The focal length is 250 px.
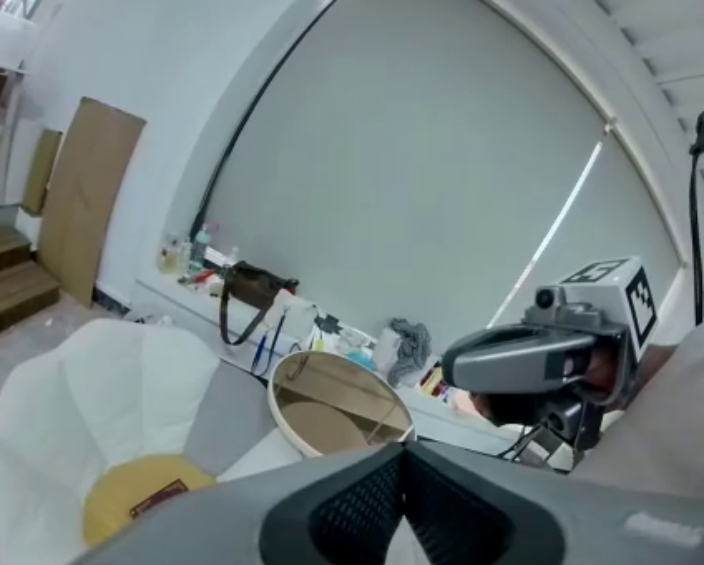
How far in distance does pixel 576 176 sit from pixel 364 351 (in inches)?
66.68

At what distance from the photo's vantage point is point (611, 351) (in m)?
0.113

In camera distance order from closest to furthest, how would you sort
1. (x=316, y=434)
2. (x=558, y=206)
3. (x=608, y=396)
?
1. (x=608, y=396)
2. (x=316, y=434)
3. (x=558, y=206)

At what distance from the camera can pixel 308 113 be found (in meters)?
1.217

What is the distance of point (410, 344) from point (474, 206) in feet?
2.706

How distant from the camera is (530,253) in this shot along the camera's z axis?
1.251m

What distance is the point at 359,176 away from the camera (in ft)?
4.149

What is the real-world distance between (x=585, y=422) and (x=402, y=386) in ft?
4.221

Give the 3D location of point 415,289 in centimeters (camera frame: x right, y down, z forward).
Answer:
(34.8, 3.7, 135.6)

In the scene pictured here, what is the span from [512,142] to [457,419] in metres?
1.713

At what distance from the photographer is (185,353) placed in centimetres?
76.1

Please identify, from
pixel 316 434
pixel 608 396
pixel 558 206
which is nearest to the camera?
pixel 608 396

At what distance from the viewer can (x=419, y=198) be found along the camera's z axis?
1.258 m

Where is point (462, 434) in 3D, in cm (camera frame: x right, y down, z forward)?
(70.9, 102.2, 137.5)

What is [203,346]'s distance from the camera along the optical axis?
81.1 centimetres

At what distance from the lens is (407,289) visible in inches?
53.53

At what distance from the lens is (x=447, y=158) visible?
120.3cm

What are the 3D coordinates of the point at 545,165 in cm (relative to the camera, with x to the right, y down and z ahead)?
(106.6, -73.6, 114.5)

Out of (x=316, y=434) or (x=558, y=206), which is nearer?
(x=316, y=434)

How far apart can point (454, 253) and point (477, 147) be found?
1.956 feet

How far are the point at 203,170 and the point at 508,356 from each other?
4.970 feet

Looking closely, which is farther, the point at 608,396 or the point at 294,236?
the point at 294,236
